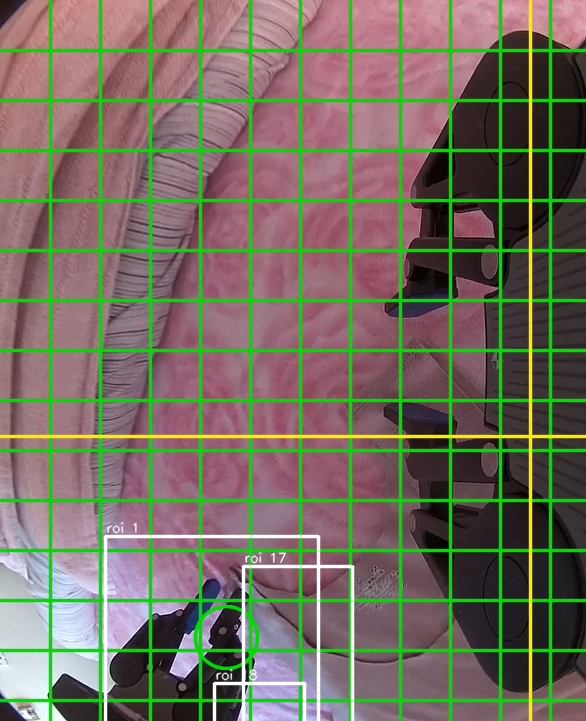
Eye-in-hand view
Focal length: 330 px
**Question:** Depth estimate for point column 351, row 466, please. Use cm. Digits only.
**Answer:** 17.6

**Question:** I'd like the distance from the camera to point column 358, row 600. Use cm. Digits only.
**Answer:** 16.9

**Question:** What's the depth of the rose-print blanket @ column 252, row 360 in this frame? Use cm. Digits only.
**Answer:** 21.7

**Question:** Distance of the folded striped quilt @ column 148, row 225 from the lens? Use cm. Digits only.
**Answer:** 20.2

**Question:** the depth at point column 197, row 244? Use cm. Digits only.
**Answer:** 25.0

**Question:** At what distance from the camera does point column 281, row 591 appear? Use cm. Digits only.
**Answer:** 20.3

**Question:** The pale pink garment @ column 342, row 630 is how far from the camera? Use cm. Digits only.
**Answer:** 17.3

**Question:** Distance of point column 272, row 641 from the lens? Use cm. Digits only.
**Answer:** 20.8

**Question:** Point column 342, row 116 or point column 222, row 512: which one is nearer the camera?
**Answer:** point column 342, row 116

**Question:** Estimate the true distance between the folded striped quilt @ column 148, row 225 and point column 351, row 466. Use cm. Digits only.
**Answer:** 21.0

